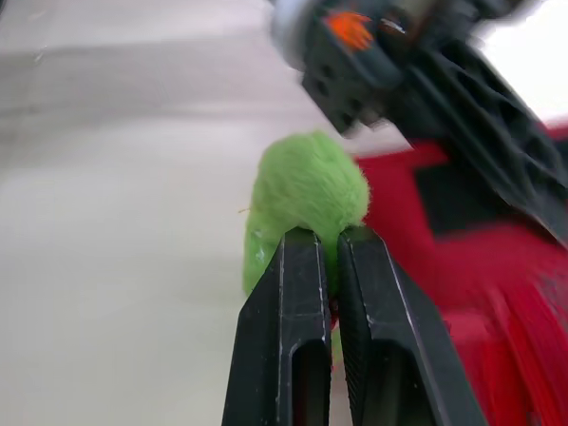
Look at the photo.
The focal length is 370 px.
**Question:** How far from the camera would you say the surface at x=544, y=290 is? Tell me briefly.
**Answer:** 10.0 centimetres from the camera.

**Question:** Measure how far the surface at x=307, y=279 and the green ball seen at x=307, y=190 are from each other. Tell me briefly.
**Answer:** Looks like 2.9 centimetres.

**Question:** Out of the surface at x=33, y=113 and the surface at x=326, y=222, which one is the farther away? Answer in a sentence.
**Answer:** The surface at x=33, y=113 sits farther back.

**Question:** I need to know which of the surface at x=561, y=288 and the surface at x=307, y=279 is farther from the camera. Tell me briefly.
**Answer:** the surface at x=561, y=288

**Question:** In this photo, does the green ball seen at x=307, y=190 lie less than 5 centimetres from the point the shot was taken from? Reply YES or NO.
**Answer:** NO

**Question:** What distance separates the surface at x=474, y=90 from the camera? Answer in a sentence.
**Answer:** I'd say 10.5 centimetres.

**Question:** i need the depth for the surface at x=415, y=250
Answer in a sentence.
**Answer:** Its depth is about 9.9 centimetres.

